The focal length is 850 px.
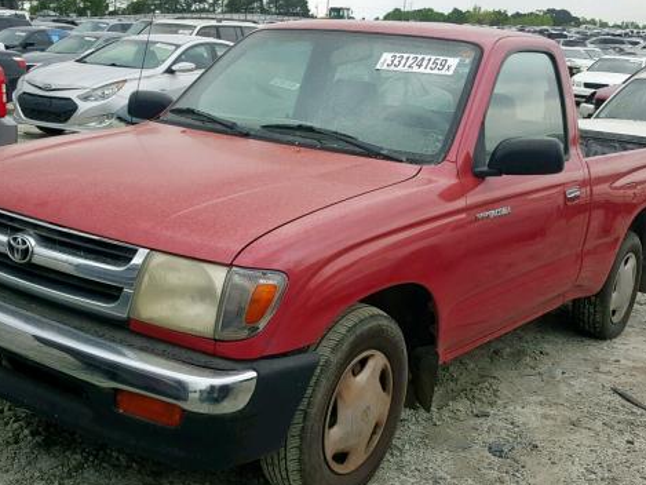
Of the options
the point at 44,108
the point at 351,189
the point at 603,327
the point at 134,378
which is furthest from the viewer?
the point at 44,108

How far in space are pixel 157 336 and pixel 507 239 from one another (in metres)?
1.71

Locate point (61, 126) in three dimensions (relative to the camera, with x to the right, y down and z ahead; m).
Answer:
(-3.18, -1.41, 10.13)

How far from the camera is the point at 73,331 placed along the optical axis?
8.51ft

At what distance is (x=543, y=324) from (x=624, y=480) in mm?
1992

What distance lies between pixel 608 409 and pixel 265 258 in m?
2.47

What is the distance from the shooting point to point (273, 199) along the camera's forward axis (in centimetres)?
286

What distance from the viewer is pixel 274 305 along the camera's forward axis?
2.53 metres

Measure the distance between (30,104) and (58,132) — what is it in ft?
2.89

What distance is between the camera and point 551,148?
11.2ft

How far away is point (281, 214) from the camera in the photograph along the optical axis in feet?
8.96

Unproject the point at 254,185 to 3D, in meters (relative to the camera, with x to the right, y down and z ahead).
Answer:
(-0.24, -0.20, 2.99)

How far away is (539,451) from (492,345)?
4.35ft

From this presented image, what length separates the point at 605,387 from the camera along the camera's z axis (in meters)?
4.55

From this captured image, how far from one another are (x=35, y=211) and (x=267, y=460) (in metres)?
1.13

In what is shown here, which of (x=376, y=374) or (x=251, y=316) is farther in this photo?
(x=376, y=374)

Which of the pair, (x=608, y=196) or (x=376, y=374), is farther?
(x=608, y=196)

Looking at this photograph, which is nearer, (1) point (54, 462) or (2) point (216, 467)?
(2) point (216, 467)

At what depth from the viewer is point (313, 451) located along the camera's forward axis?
2.81 metres

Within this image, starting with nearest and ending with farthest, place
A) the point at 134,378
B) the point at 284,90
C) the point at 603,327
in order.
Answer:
the point at 134,378, the point at 284,90, the point at 603,327

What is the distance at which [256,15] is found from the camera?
2671cm

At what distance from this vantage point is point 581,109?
35.4 feet

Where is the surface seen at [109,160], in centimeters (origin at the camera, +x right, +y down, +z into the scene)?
(-84, -32, 328)
